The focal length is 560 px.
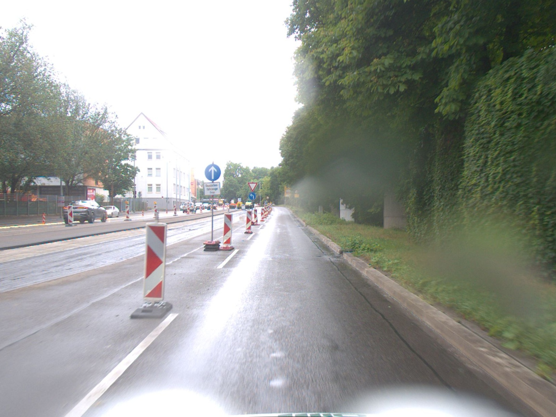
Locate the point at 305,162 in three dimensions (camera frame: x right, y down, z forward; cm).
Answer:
(320, -513, 6499)

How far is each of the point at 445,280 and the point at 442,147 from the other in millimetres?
7745

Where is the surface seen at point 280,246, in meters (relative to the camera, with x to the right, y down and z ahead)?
(0.11, 1.46, 22.71)

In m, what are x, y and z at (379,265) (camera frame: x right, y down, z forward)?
(2.43, 1.30, 13.32)

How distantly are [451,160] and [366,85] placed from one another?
3.27 m

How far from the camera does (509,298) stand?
767 cm

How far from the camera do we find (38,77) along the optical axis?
4758 centimetres

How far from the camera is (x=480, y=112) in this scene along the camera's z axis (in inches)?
455

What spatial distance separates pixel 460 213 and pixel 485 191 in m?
4.08

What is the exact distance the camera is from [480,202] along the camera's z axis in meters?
11.6

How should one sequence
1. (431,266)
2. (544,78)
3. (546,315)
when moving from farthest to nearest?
(431,266) > (544,78) > (546,315)

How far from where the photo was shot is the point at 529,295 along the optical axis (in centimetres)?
756

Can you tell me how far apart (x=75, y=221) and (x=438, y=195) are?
26.0 metres

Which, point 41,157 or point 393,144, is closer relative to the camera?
point 393,144

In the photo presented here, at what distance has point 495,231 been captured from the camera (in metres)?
11.0

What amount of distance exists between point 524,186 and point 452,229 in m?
5.59

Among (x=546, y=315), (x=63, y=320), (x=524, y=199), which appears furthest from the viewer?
(x=524, y=199)

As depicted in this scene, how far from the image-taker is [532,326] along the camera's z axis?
5820mm

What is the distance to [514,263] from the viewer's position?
10677mm

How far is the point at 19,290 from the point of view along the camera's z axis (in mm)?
10631

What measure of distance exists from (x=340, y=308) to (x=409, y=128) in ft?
25.3

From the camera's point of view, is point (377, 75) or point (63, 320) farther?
point (377, 75)

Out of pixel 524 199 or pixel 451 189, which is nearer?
pixel 524 199
